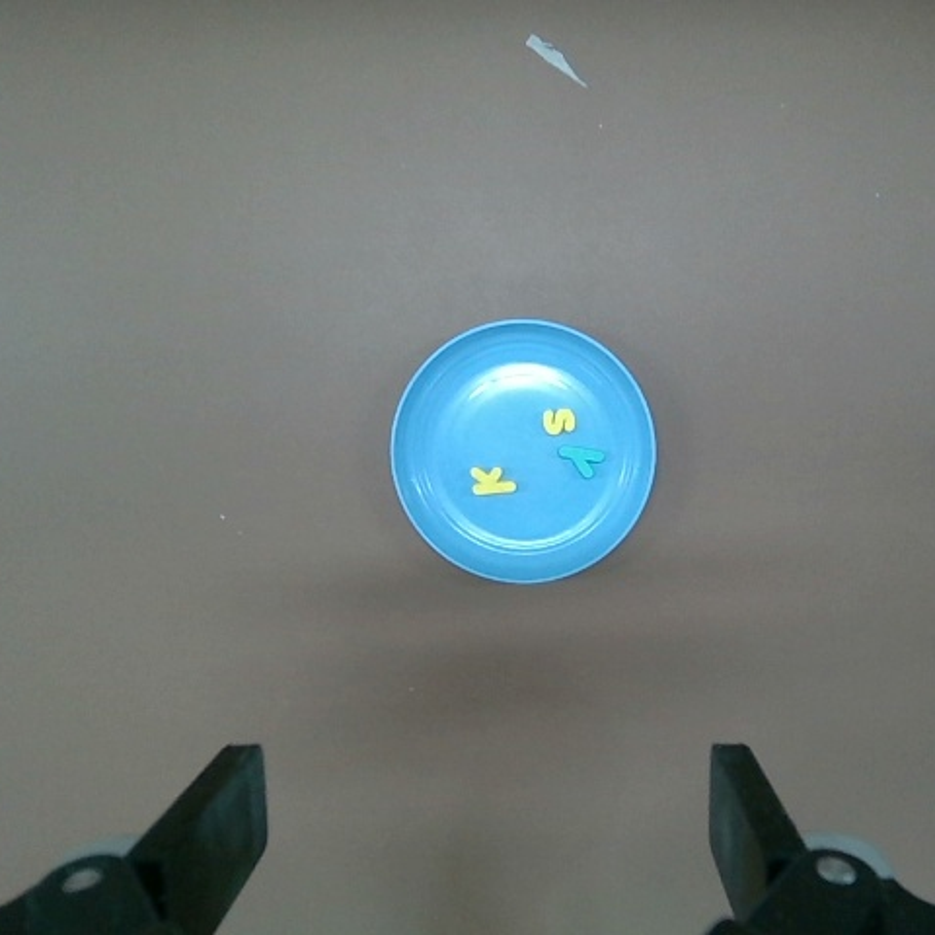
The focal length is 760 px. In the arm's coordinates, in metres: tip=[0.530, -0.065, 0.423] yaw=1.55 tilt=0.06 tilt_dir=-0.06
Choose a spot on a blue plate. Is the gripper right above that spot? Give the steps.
Blue plate: pixel (524, 447)
Where the gripper would land: (526, 477)
Error right in the image: about 0.000 m
Error up in the image: about 0.023 m
Image right, in the arm's axes = (cos(yaw), sin(yaw)) = (cos(1.55), sin(1.55)) = (0.021, 1.000)
Image up, in the arm's axes = (-sin(yaw), cos(yaw)) = (-1.000, 0.021)
Move = error right * image right + error up * image up = 0.000 * (0.021, 1.000) + 0.023 * (-1.000, 0.021) = (-0.023, 0.000) m
New position = tip + move = (0.530, -0.065) + (-0.023, 0.000) = (0.507, -0.065) m
Length of the move = sqrt((-0.023)^2 + 0.000^2) = 0.023 m
Lined up (within 0.02 m)? 0.023 >= 0.02, so no
